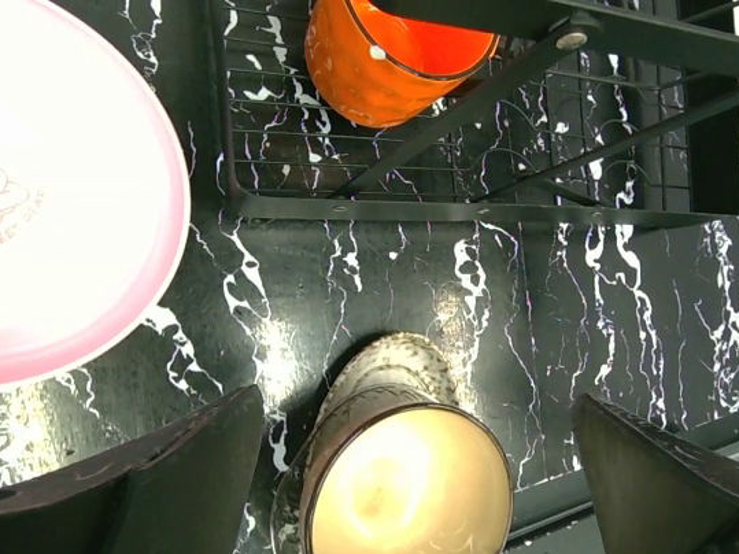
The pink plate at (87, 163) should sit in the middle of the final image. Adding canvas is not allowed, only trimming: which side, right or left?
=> Right
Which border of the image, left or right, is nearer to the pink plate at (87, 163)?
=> Left
